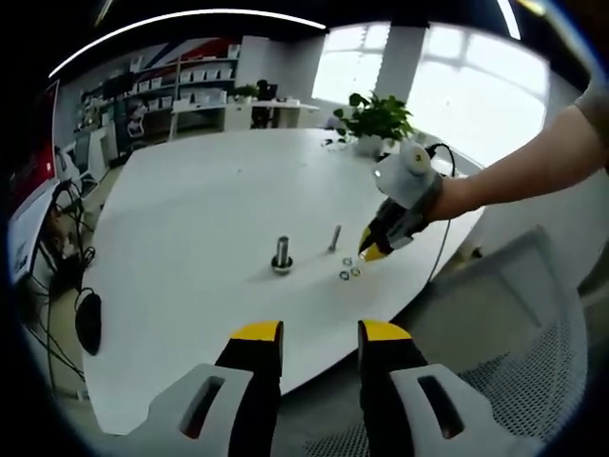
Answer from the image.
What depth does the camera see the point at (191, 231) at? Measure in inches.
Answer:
It's roughly 14.3 inches from the lens.
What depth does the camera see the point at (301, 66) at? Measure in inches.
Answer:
It's roughly 136.7 inches from the lens.
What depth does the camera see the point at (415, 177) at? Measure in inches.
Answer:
It's roughly 8.0 inches from the lens.
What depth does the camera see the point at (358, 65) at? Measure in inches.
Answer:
It's roughly 99.6 inches from the lens.
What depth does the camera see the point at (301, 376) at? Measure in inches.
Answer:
It's roughly 8.3 inches from the lens.
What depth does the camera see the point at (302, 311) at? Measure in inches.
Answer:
It's roughly 11.3 inches from the lens.
